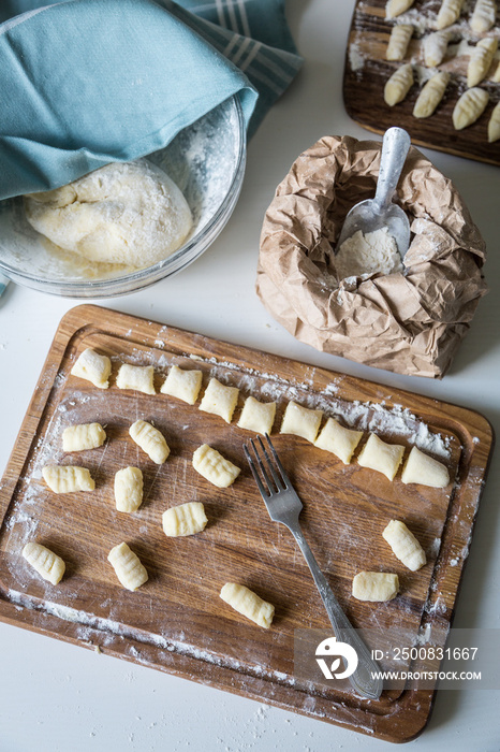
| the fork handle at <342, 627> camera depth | 597 mm. |
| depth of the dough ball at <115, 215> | 600 mm. |
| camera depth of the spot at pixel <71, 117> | 609 mm. |
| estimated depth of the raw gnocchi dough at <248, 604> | 595 mm. |
